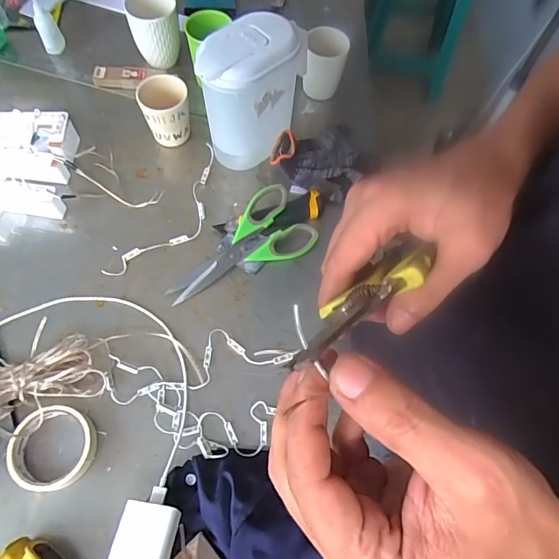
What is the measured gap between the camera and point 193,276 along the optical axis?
1.997ft

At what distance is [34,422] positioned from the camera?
50.9 cm

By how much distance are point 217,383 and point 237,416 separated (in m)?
0.048

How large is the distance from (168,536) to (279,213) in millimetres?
418

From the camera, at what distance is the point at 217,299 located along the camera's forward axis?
1.964ft

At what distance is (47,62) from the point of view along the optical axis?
0.801 metres

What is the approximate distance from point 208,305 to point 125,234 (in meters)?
0.169

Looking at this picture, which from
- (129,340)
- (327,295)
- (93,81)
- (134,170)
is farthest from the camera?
(93,81)

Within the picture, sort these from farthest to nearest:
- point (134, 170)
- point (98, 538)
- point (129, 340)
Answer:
point (134, 170)
point (129, 340)
point (98, 538)

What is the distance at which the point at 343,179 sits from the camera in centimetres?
67.1

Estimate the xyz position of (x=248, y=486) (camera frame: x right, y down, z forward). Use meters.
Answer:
(-0.033, 0.219, 0.459)

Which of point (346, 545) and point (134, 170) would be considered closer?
point (346, 545)

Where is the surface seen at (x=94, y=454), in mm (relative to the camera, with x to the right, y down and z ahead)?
(-215, 204, 508)

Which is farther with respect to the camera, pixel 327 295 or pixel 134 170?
pixel 134 170

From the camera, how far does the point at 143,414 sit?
0.538m

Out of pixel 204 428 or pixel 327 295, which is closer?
pixel 327 295

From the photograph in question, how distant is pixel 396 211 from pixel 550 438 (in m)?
0.142

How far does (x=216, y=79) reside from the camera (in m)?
0.530

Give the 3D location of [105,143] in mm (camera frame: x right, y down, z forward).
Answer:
(-283, -220, 707)

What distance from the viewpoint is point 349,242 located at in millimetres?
235

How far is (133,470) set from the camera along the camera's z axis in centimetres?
50.7

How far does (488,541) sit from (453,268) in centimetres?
12.4
